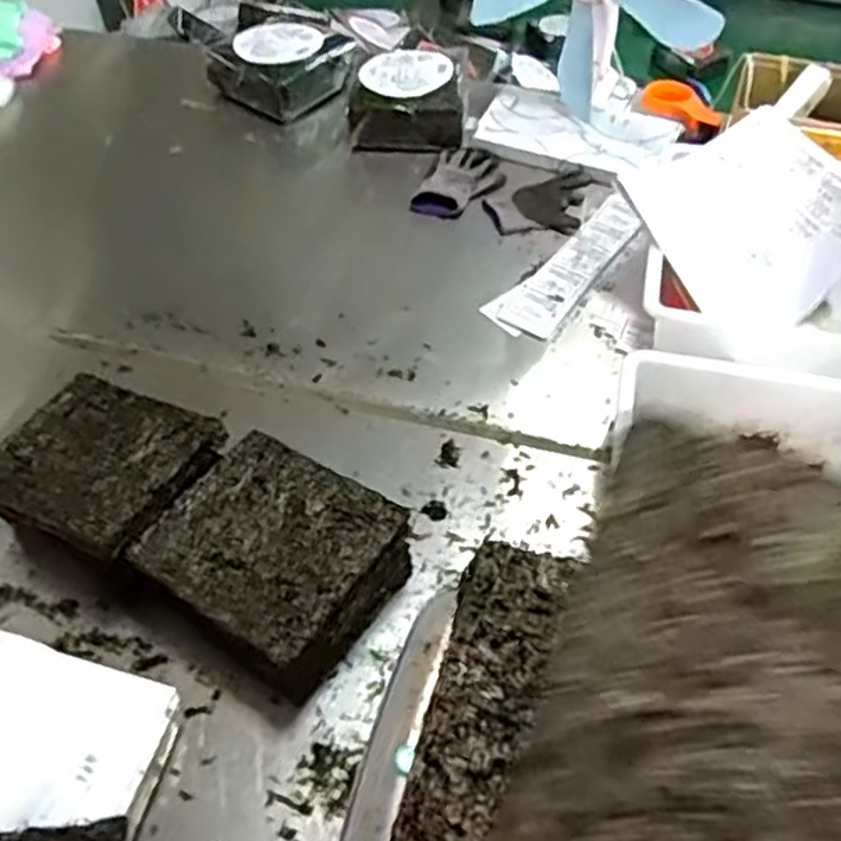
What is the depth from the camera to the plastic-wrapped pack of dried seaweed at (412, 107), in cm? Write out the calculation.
Edges: (348, 106), (464, 106)
Physical span parallel to the image plane ~ 19.0 cm
Span in the image = 464 - 348 = 116 px
Focal length ~ 850 px
Distance from the camera = focal length * physical span / span in the image = 850 * 19.0 / 116 = 139.2 cm
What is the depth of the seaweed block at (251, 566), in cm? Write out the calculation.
Edges: (194, 481), (367, 628)
Physical span parallel to the image plane ~ 21.9 cm
Span in the image = sqrt((367 - 194)**2 + (628 - 481)**2) = 227 px
Distance from the camera = focal length * physical span / span in the image = 850 * 21.9 / 227 = 82.0 cm
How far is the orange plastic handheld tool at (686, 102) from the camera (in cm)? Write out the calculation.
Edges: (642, 89), (722, 122)
Physical span parallel to the image plane ~ 13.9 cm
Span in the image = sqrt((722 - 642)**2 + (122 - 89)**2) = 87 px
Distance from the camera = focal length * physical span / span in the image = 850 * 13.9 / 87 = 135.8 cm
